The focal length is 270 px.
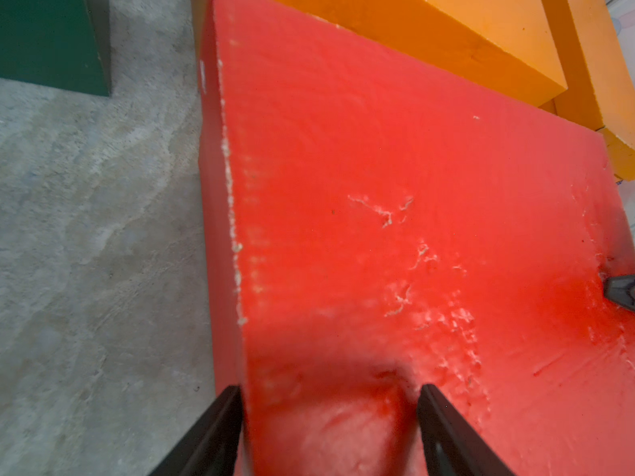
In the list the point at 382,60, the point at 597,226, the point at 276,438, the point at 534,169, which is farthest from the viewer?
the point at 597,226

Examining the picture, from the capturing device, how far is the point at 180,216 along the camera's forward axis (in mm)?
183

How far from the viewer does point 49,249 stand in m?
0.153

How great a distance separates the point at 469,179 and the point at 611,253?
0.175 metres

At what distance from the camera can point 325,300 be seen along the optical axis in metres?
0.082

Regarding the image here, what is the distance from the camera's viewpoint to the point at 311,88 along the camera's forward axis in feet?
0.318

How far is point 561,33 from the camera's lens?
13.89 inches

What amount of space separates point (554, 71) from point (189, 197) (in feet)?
1.117

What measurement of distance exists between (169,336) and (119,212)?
2.99 inches

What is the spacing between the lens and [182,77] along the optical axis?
20.4 centimetres

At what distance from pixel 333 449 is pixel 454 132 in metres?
0.134

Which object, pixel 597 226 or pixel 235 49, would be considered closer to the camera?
pixel 235 49

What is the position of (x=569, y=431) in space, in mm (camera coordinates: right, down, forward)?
(126, 90, 125)

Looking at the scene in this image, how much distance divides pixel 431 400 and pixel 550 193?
0.162 m

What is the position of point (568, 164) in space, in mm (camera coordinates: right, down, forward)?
(184, -50, 187)

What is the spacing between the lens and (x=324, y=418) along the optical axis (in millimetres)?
74

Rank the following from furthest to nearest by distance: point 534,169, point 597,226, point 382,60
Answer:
point 597,226 > point 534,169 > point 382,60

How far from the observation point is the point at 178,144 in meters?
0.193

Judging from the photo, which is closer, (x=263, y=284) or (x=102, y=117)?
(x=263, y=284)

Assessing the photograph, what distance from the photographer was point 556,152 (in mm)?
182

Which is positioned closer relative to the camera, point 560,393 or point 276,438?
point 276,438

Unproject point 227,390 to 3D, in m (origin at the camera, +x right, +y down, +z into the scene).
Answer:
(-0.028, 0.046, 0.087)

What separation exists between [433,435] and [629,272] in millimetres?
271
